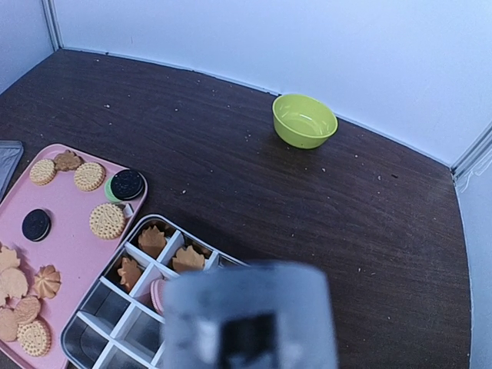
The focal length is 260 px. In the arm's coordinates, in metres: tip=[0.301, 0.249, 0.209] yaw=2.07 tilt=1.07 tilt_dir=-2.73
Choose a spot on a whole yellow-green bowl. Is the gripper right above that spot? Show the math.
Whole yellow-green bowl: pixel (304, 122)
Going straight down, the gripper lands at: (227, 342)
Gap right in the image ≈ 0.125 m
Gap up in the image ≈ 0.352 m
Image right, in the arm's axes = (cos(yaw), sin(yaw)) = (cos(2.07), sin(2.07)) = (-0.479, 0.878)
Image up, in the arm's axes = (-sin(yaw), cos(yaw)) = (-0.878, -0.479)
Move = gap right × image right + gap up × image up = 0.125 × (-0.479, 0.878) + 0.352 × (-0.878, -0.479) = (-0.369, -0.059) m
Goal = tip + move = (0.301, 0.249) + (-0.369, -0.059) = (-0.068, 0.190) m
Length of the move = √((-0.369)² + (-0.059)²) = 0.374 m
Lined up (within 0.02 m)? 0.374 ≥ 0.02, so no
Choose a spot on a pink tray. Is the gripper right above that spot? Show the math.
Pink tray: pixel (71, 247)
Going straight down, the gripper lands at: (227, 342)
Gap right in the image ≈ -0.206 m
Gap up in the image ≈ 0.088 m
Image right, in the arm's axes = (cos(yaw), sin(yaw)) = (cos(2.07), sin(2.07)) = (-0.479, 0.878)
Image up, in the arm's axes = (-sin(yaw), cos(yaw)) = (-0.878, -0.479)
Move = gap right × image right + gap up × image up = -0.206 × (-0.479, 0.878) + 0.088 × (-0.878, -0.479) = (0.021, -0.223) m
Goal = tip + move = (0.301, 0.249) + (0.021, -0.223) = (0.322, 0.026) m
Length of the move = √(0.021² + (-0.223)²) = 0.224 m
Lined up (within 0.02 m)? 0.224 ≥ 0.02, so no
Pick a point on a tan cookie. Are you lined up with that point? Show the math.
Tan cookie: pixel (89, 174)
Going straight down, the gripper lands at: (227, 342)
Gap right in the image ≈ -0.209 m
Gap up in the image ≈ 0.197 m
Image right, in the arm's axes = (cos(yaw), sin(yaw)) = (cos(2.07), sin(2.07)) = (-0.479, 0.878)
Image up, in the arm's axes = (-sin(yaw), cos(yaw)) = (-0.878, -0.479)
Move = gap right × image right + gap up × image up = -0.209 × (-0.479, 0.878) + 0.197 × (-0.878, -0.479) = (-0.073, -0.278) m
Goal = tip + move = (0.301, 0.249) + (-0.073, -0.278) = (0.228, -0.029) m
Length of the move = √((-0.073)² + (-0.278)²) = 0.287 m
Lined up (within 0.02 m)? 0.287 ≥ 0.02, so no
